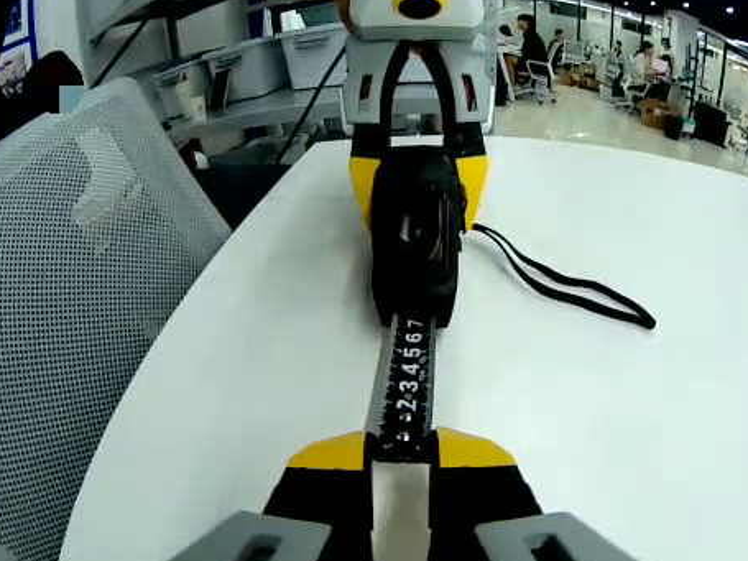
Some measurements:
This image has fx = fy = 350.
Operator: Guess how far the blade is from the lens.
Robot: 0.136 metres.
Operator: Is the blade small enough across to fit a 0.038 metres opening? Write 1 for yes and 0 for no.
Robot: 1
